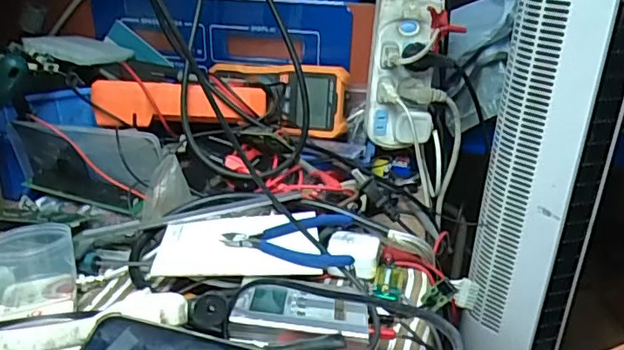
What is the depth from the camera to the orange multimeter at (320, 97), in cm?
70.0
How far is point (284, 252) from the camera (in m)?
0.505
